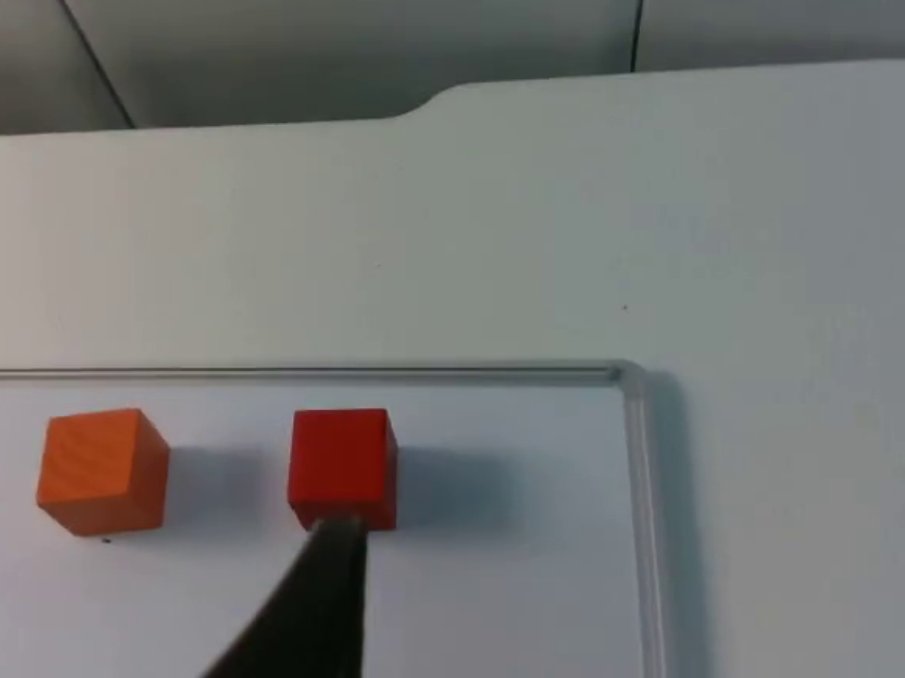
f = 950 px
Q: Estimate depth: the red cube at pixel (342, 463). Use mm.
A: 474 millimetres
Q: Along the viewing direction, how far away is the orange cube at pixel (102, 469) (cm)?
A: 48.8 centimetres
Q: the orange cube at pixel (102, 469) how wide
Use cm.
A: 6.9 centimetres
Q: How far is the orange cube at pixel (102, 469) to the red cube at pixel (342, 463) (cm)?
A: 12.4 centimetres
